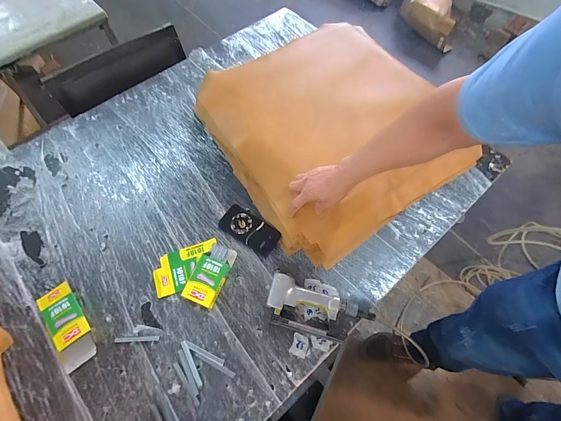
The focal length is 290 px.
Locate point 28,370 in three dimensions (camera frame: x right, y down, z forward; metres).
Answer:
(-0.557, 0.354, 0.642)

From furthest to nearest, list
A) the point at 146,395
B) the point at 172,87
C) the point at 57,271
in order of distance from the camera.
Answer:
the point at 172,87 > the point at 57,271 > the point at 146,395

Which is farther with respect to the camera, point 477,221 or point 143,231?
point 477,221

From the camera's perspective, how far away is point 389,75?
0.863m

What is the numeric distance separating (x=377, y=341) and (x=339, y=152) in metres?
0.743

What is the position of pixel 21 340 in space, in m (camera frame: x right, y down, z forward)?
(-0.602, 0.301, 0.675)

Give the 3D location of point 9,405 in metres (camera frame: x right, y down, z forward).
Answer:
(-0.570, 0.410, 0.611)

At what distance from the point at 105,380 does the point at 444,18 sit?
8.920 ft

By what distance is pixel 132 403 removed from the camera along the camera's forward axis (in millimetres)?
624

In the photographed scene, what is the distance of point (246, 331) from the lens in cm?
68.7

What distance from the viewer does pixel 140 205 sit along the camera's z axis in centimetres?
82.7

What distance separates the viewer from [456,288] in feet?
3.954

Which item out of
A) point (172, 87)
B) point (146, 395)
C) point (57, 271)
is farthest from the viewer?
point (172, 87)

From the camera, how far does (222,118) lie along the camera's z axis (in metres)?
0.855

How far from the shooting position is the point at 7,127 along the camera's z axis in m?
1.573

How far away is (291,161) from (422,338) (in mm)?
780

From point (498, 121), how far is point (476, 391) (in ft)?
3.757

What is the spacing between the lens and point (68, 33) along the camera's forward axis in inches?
53.07

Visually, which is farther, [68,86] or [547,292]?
[68,86]

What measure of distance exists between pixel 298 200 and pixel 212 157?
15.53 inches

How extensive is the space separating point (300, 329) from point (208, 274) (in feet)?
0.838

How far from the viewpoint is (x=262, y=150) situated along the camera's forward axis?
74.8 centimetres

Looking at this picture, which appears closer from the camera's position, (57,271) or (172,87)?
(57,271)
